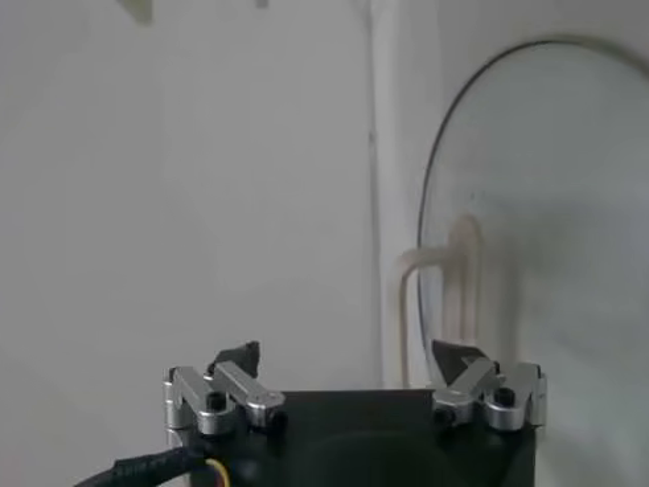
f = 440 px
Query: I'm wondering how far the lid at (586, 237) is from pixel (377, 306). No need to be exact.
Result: Close to 16 in.
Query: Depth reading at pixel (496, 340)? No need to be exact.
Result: It's roughly 10 in from the lens.
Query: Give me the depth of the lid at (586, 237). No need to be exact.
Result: It's about 7 in away.
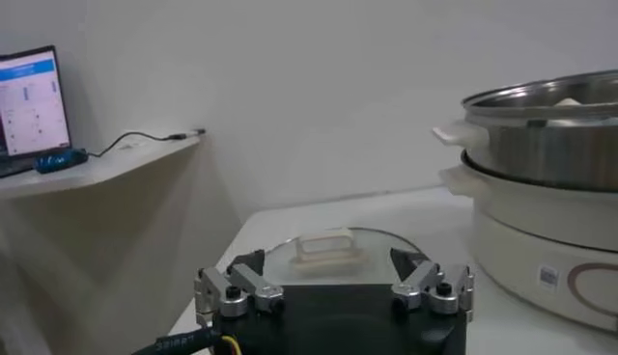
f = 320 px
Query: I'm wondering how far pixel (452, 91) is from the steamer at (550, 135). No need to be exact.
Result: Close to 17 in.
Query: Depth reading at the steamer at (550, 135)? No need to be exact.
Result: It's roughly 11 in from the lens.
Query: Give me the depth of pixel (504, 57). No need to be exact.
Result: It's about 25 in away.
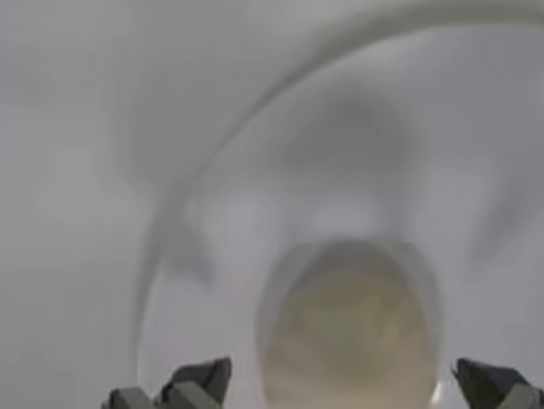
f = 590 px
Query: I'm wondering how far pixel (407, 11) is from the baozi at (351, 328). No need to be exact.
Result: Close to 6 in.
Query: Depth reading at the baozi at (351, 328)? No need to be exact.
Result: It's roughly 11 in from the lens.
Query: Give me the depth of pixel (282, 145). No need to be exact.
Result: It's about 11 in away.
